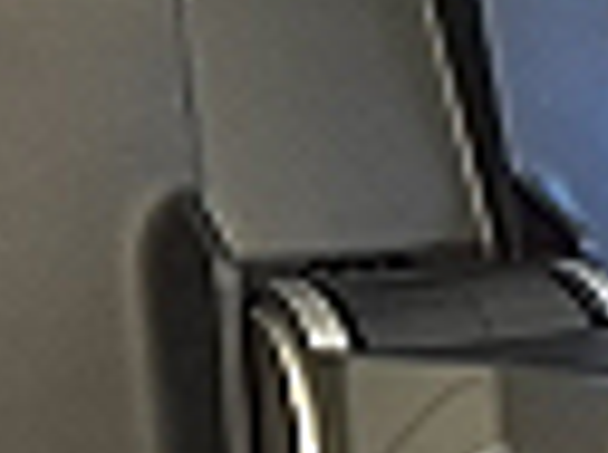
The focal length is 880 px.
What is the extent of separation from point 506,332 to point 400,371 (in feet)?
0.271

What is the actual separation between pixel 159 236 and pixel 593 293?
0.690 feet

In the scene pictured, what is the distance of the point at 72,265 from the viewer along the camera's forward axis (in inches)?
16.26

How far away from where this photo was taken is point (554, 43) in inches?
21.64

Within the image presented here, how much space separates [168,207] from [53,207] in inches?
2.18

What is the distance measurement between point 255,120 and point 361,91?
0.073 meters

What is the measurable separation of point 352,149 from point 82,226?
172 mm

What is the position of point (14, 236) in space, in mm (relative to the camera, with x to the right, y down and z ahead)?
(-136, 4, 408)

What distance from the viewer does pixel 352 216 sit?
19.86 inches

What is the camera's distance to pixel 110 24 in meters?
0.444

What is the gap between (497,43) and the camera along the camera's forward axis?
533 millimetres

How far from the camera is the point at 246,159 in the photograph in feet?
1.602

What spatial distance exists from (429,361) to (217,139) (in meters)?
0.214

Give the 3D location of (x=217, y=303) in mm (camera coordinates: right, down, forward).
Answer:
(-40, 35, 395)

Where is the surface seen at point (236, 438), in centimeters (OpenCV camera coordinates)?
(-3.0, 9.4, 38.9)

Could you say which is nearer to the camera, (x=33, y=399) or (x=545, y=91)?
(x=33, y=399)

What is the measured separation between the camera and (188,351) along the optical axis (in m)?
0.405

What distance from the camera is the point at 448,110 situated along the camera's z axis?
546mm

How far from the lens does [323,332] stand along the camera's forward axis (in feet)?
1.200
